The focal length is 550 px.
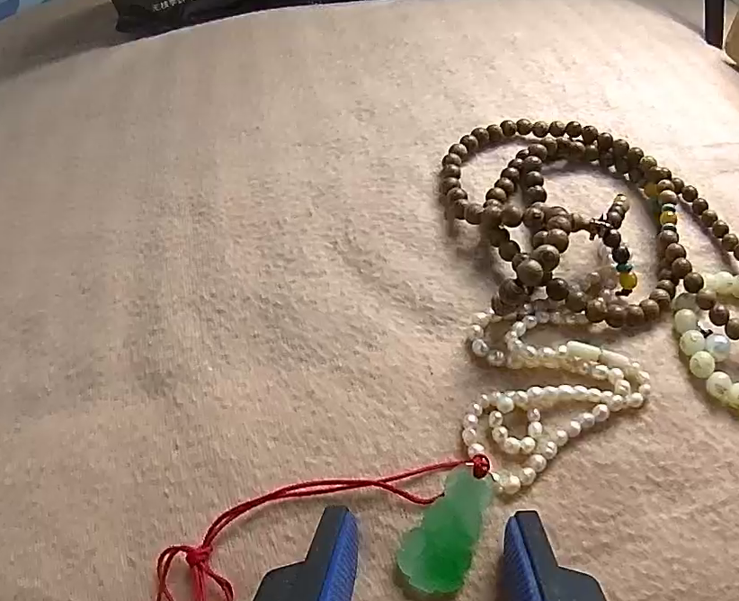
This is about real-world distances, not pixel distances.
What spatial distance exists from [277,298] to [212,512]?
6.5 centimetres

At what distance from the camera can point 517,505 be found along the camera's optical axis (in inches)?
4.88

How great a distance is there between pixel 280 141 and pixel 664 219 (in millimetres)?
142

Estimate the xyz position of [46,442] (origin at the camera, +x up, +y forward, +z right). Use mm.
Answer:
(-37, 138, -95)

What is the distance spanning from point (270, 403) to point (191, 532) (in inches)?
1.55

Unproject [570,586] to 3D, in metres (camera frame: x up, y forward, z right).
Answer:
(-0.049, 0.082, 0.034)

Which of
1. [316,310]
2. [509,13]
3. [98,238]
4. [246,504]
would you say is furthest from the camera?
[509,13]

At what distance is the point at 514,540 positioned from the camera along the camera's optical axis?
0.100m

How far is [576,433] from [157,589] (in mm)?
113

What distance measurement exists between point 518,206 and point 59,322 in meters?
0.157

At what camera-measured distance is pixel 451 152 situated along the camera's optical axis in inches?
7.65

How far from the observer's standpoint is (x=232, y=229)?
0.591 feet

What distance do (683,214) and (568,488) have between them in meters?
0.119

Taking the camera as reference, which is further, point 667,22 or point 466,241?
point 667,22

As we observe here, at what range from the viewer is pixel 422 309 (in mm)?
159

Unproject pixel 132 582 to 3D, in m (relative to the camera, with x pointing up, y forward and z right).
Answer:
(-0.066, 0.115, -0.061)

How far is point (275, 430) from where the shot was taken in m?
0.138

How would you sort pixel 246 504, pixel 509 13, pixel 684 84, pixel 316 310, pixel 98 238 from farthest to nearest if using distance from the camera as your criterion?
pixel 509 13, pixel 684 84, pixel 98 238, pixel 316 310, pixel 246 504

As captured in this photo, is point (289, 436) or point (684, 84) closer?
point (289, 436)

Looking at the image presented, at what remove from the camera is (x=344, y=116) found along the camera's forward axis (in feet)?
0.708

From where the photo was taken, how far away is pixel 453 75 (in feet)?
0.770

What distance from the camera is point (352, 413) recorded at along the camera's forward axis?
0.460 ft

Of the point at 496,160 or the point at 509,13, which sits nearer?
the point at 496,160
